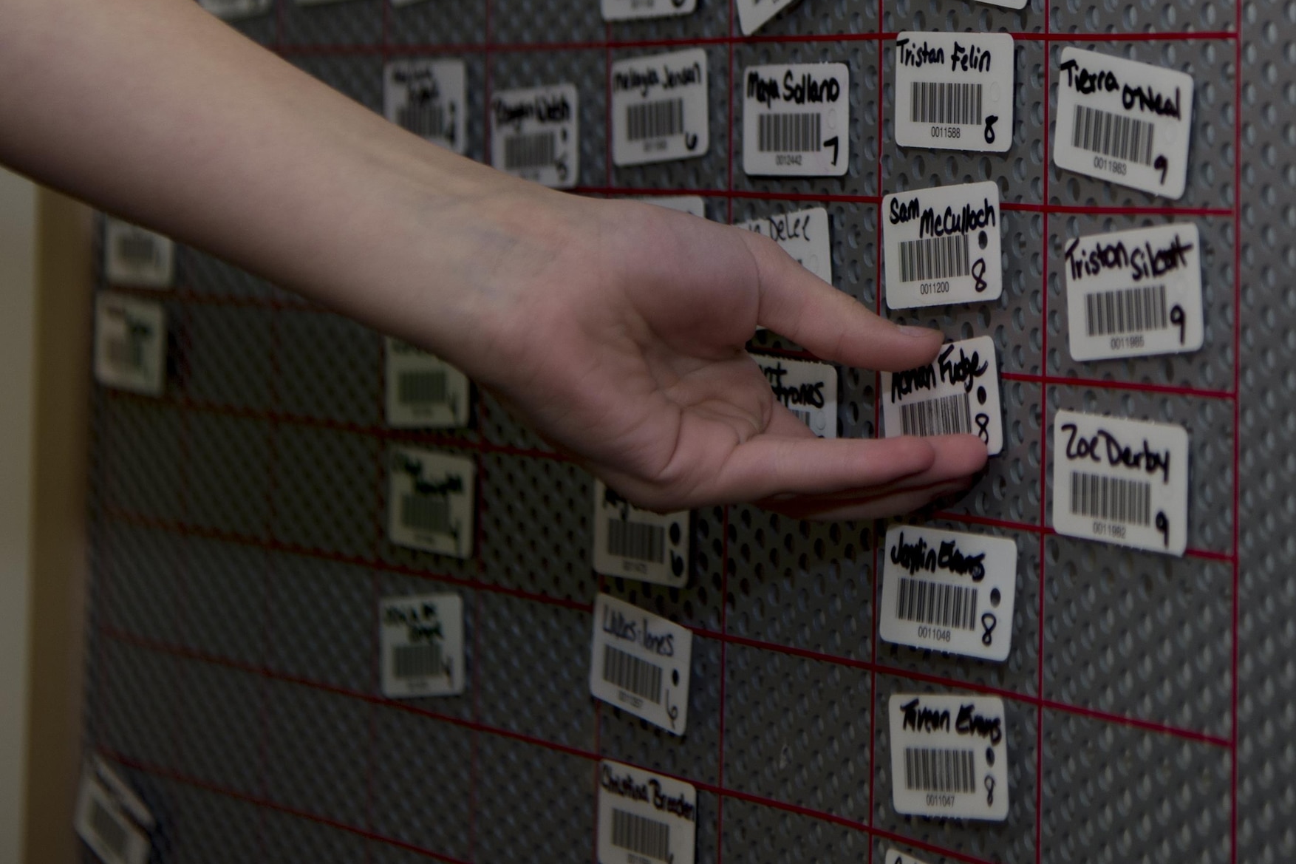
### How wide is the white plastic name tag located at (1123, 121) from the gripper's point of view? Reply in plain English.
The white plastic name tag located at (1123, 121) is approximately 5.6 cm in width.

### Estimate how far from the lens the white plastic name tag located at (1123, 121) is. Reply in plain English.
The z-distance from the camera to the white plastic name tag located at (1123, 121) is 69.7 cm.

